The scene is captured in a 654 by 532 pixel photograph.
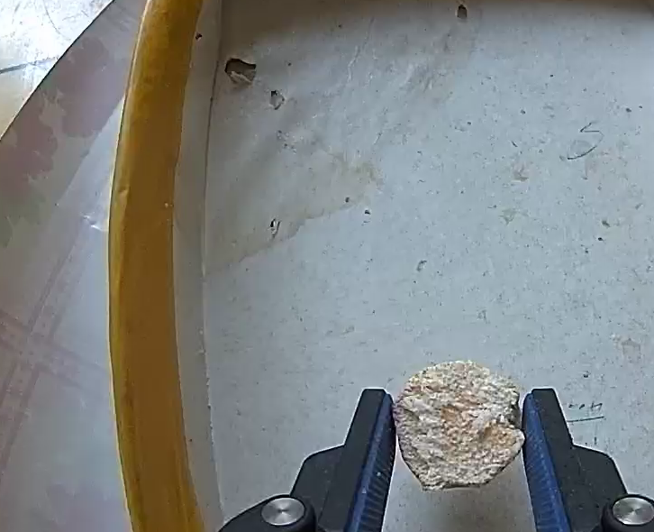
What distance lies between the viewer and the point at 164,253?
5.44 inches

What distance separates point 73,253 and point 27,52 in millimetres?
146

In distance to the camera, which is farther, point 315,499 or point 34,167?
point 34,167

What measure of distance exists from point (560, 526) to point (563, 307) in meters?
0.096

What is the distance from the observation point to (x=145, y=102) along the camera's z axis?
131 mm

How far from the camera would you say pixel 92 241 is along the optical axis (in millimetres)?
177

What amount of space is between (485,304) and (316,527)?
0.096m

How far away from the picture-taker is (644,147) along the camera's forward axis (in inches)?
6.71

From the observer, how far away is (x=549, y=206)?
16.6cm

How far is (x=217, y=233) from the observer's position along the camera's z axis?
0.167 metres

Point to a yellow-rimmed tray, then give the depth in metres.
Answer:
(151, 177), 0.134 metres

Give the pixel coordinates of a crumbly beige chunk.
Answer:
(458, 425)

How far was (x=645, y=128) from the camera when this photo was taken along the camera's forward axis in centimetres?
17.3

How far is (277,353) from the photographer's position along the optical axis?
0.512ft

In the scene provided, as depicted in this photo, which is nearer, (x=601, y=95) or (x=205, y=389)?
(x=205, y=389)

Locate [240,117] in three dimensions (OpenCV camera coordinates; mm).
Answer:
(-30, -48, 178)

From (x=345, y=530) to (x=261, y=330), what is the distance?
85 mm

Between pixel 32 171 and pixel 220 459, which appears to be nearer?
pixel 220 459

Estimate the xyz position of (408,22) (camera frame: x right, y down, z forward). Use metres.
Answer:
(0.027, -0.089, 0.189)
